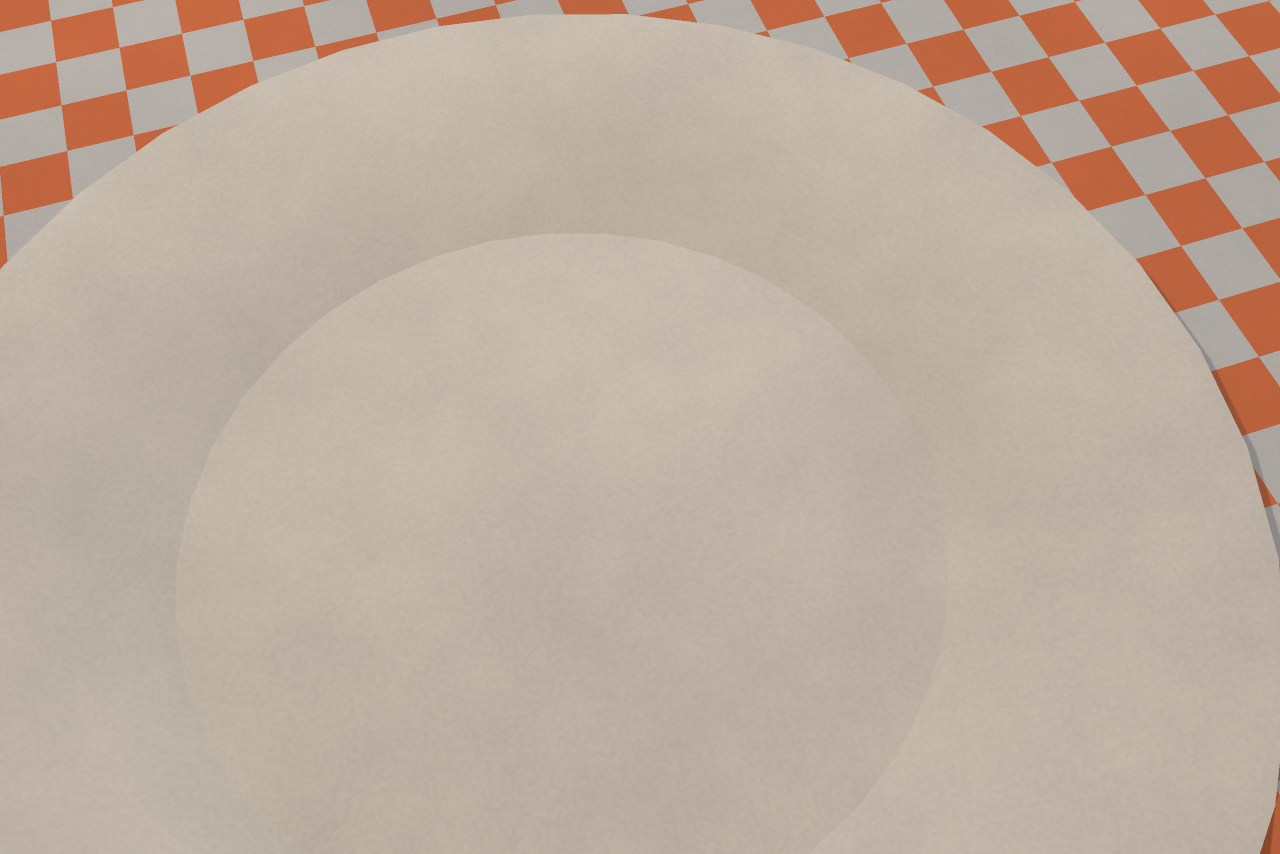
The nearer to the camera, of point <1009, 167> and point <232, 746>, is point <232, 746>.
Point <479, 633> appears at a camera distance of 7.3 inches.
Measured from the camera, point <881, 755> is 7.0 inches away.
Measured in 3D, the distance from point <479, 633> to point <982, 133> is 5.0 inches.
